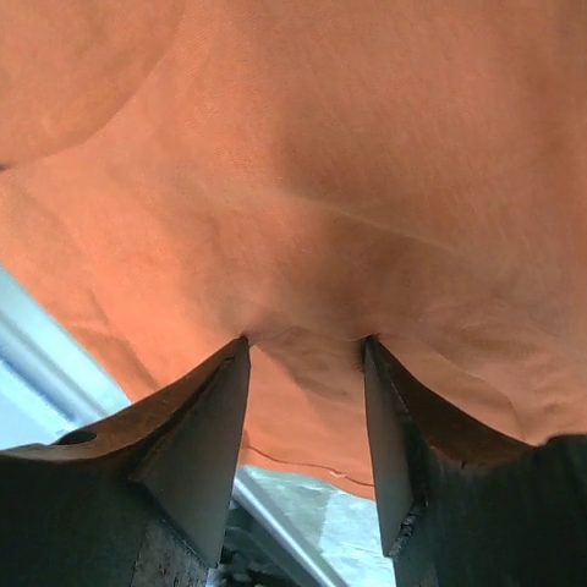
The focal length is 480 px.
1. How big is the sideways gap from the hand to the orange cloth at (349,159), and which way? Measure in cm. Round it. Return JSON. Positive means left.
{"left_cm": -1}
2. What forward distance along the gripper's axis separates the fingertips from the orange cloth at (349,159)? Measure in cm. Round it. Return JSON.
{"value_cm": 1}
